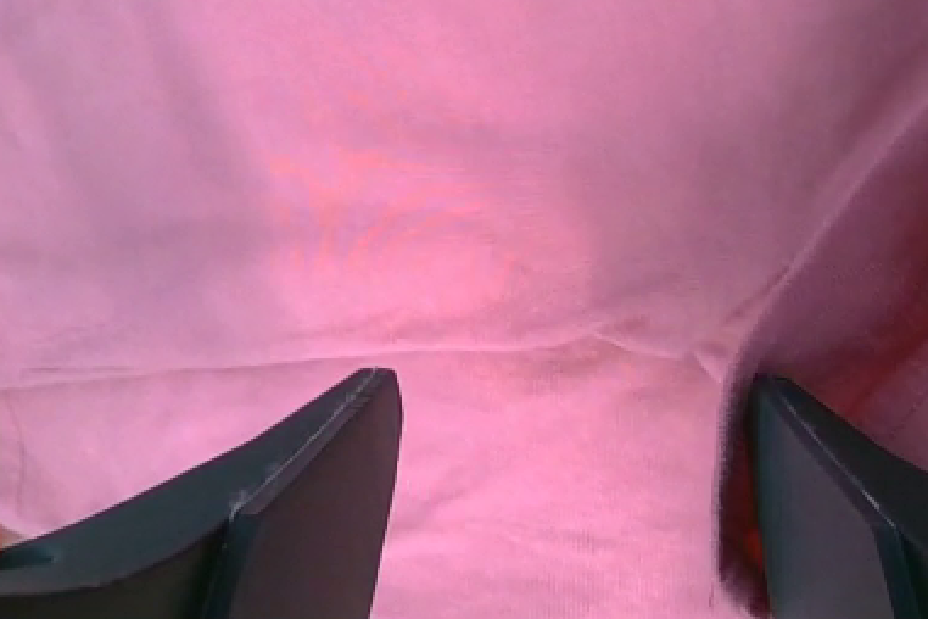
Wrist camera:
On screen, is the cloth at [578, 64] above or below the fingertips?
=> Above
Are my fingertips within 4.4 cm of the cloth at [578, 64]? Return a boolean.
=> False
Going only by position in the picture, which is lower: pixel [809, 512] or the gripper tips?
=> Pixel [809, 512]
